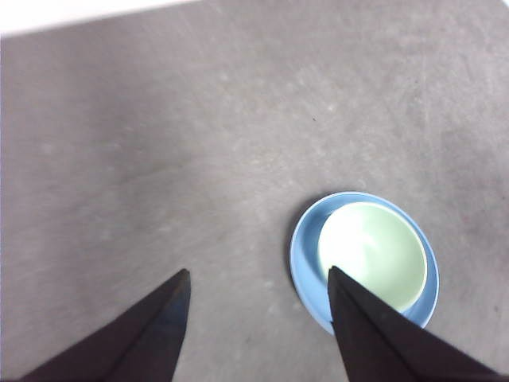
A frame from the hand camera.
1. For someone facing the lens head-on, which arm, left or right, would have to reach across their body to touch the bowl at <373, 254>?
Right.
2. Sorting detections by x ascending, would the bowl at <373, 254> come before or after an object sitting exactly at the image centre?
After.
